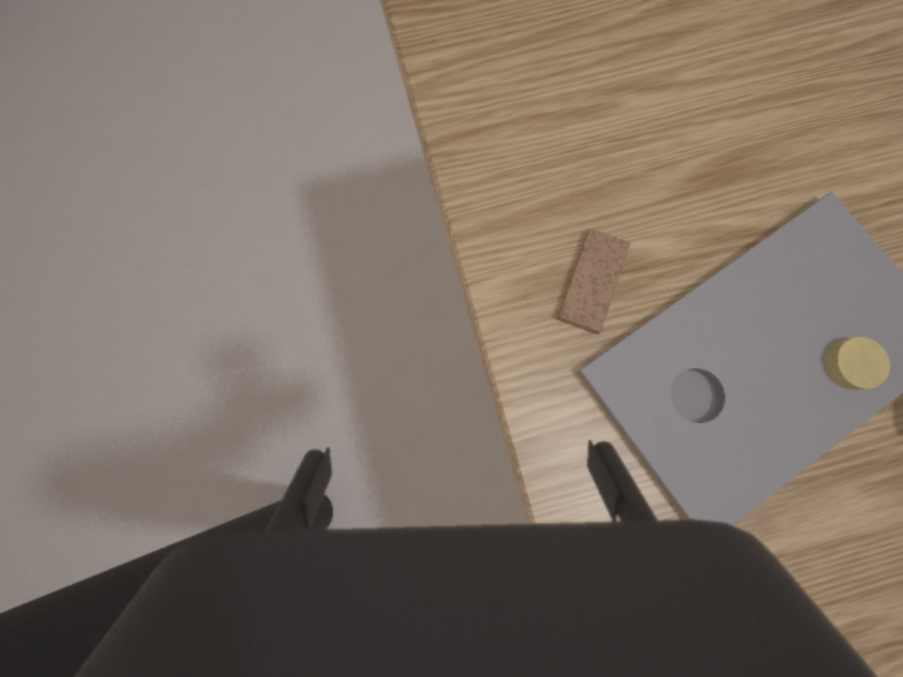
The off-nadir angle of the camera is 10°.
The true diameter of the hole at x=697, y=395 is 3.2 cm.
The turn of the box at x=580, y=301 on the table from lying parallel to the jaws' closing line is 68°.
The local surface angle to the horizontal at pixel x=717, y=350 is 0°.
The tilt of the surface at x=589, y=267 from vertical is 90°.
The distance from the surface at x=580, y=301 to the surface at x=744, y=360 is 10.2 cm.
